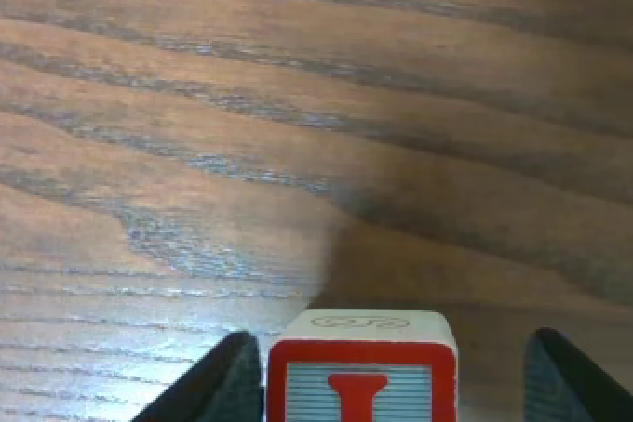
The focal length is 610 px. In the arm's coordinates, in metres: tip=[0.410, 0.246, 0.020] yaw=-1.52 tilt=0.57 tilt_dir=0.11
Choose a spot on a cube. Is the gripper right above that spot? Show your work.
Cube: at (363, 363)
Going straight down, the gripper lands at: (384, 380)
Error right in the picture ~ -0.003 m
Error up in the picture ~ 0.004 m
Picture right, in the arm's axes = (cos(yaw), sin(yaw)) = (cos(-1.52), sin(-1.52)) = (0.051, -0.999)
Picture up, in the arm's axes = (-sin(yaw), cos(yaw)) = (0.999, 0.051)
Move = error right * picture right + error up * picture up = -0.003 * (0.051, -0.999) + 0.004 * (0.999, 0.051) = (0.004, 0.003) m
Target = tip + move = (0.410, 0.246) + (0.004, 0.003) = (0.414, 0.249) m
Length of the move = sqrt(0.004**2 + 0.003**2) = 0.005 m
Lined up (within 0.02 m)? 0.005 < 0.02, so yes
